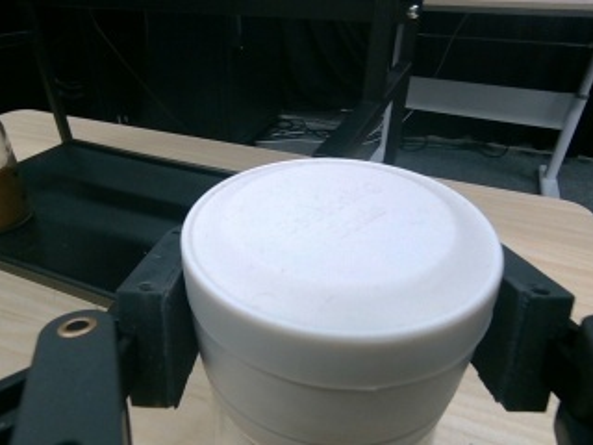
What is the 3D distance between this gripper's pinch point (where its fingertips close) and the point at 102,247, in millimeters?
266

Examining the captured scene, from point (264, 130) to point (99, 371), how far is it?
1.859m

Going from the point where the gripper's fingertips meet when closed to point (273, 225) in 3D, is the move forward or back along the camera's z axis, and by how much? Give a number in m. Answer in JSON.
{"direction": "back", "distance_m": 0.034}

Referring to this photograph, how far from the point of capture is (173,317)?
72 mm

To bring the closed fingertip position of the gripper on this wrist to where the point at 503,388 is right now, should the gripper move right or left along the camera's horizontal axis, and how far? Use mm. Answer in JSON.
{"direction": "right", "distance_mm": 33}

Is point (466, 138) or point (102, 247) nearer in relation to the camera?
point (102, 247)

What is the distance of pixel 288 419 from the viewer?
0.222 feet

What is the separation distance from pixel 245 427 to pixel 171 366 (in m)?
0.019

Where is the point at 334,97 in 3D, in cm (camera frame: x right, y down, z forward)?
(18.1, -60.0, 193.9)

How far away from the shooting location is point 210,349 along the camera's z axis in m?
0.073

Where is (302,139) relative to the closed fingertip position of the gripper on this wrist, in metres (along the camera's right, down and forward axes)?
(0.023, -0.392, 1.776)

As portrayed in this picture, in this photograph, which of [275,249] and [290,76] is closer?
[275,249]

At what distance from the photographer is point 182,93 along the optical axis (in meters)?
1.456

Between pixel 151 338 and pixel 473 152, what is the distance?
1.995 meters

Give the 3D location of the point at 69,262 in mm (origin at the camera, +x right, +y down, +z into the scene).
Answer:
(-174, 31, 305)

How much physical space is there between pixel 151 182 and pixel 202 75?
1098 mm

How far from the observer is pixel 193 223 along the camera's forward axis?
7.9cm

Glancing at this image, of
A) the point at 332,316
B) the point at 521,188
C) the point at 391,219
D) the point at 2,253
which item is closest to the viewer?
the point at 332,316

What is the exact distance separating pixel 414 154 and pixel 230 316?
1.866 meters

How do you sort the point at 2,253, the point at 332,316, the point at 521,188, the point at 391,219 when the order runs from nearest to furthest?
the point at 332,316
the point at 391,219
the point at 2,253
the point at 521,188

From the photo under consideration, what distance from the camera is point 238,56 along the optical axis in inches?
55.66

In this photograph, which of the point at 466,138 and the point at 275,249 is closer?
the point at 275,249

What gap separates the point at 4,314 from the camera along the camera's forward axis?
0.879 feet

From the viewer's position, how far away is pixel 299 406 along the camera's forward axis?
6.5 centimetres

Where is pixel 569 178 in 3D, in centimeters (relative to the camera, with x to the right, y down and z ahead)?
(110.7, -17.6, 164.6)

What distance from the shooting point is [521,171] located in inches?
67.12

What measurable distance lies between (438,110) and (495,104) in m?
0.203
